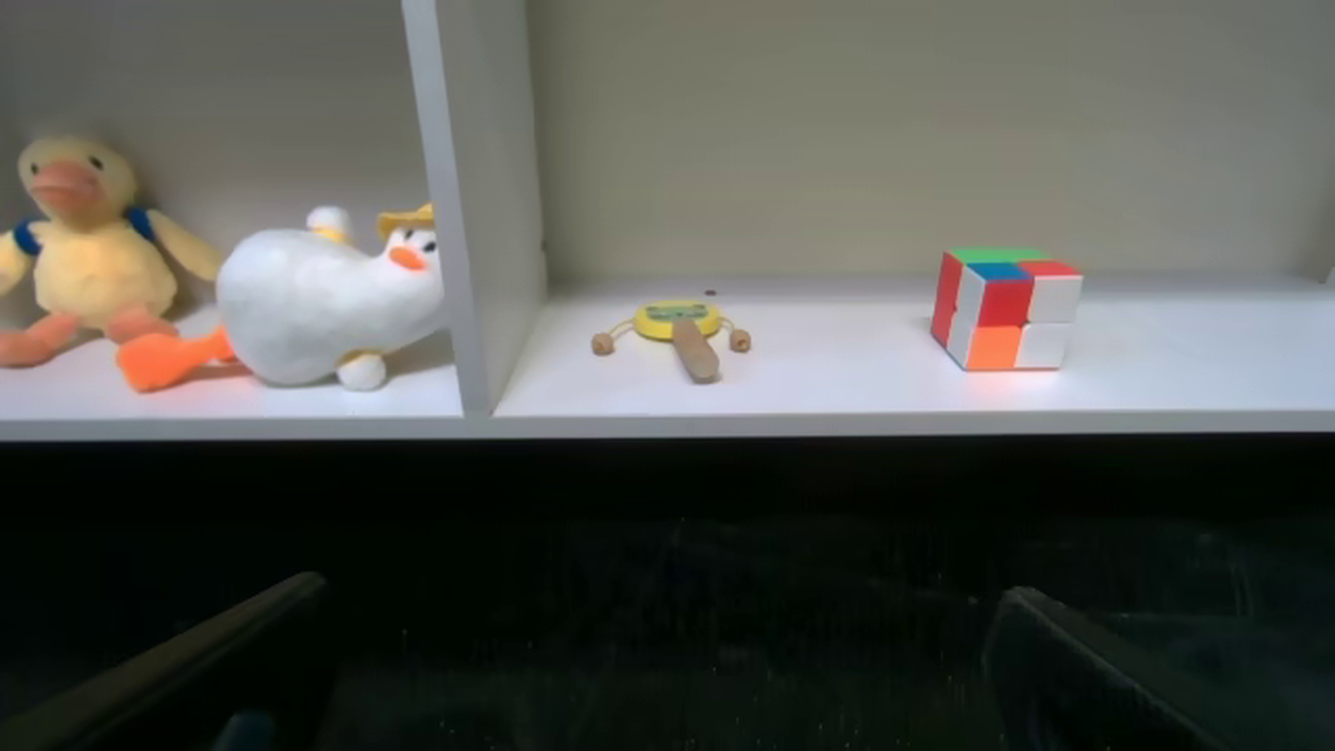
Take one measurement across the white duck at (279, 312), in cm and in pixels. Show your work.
Actual span ≈ 7.6 cm
Opposite edges: (278, 231), (281, 385)
Span in pixels = √((281 - 278)² + (385 - 231)²) = 154 px
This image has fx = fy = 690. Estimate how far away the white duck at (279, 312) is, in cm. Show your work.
Distance from the camera = focal length · actual span / span in pixels = 690 · 7.6 / 154 = 34.1 cm
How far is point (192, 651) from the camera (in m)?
0.07
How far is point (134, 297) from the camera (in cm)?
39.2
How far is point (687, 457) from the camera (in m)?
0.41
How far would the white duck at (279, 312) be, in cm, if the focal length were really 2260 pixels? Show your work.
Distance from the camera = focal length · actual span / span in pixels = 2260 · 7.6 / 154 = 111.5 cm
